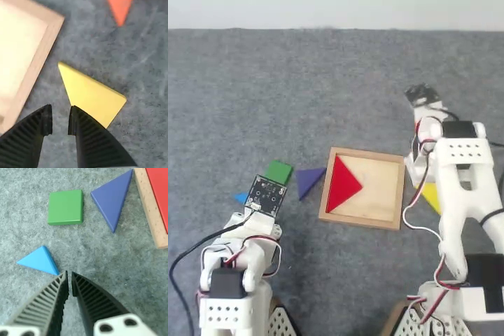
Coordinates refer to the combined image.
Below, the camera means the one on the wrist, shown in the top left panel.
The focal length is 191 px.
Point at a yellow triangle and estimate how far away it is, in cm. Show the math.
Pixel: (91, 94)
Edge pixels: (61, 77), (117, 113)
Apparent size = √((117 - 61)² + (113 - 77)²) = 67 px
Real size ≈ 6.2 cm
Distance from the camera = focal length × real size / apparent size = 191 × 6.2 / 67 = 17.7 cm
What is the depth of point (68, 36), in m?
0.164
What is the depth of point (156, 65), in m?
0.173
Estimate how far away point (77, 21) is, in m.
0.160
